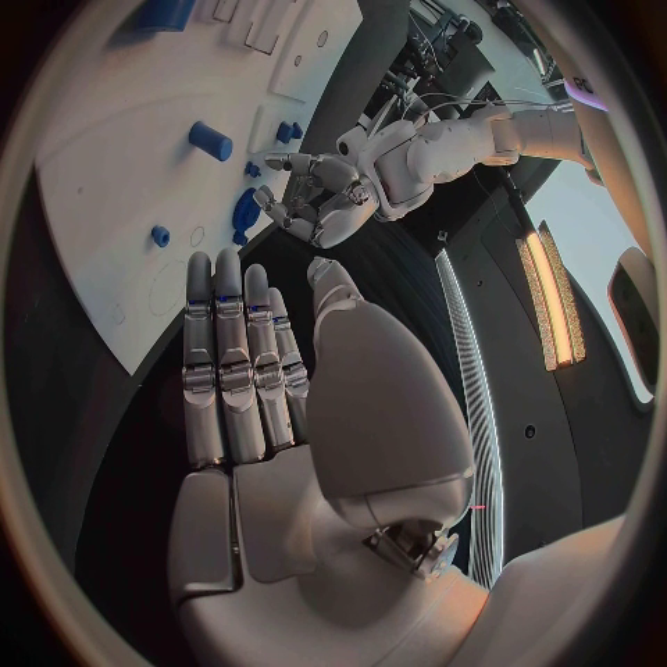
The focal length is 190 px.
<question>At what distance from the camera does the spot at pixel x=435, y=224 appear?</question>
<answer>2.64 m</answer>
<question>Distance from camera to the spot at pixel x=473, y=325: does it exceed 4 m?</question>
<answer>no</answer>
<question>Could you estimate how far the spot at pixel x=245, y=150 is from the camera?</question>
<answer>0.18 m</answer>
<question>I need to know if the spot at pixel x=449, y=220 is closer than 1 m to the camera.</question>
<answer>no</answer>
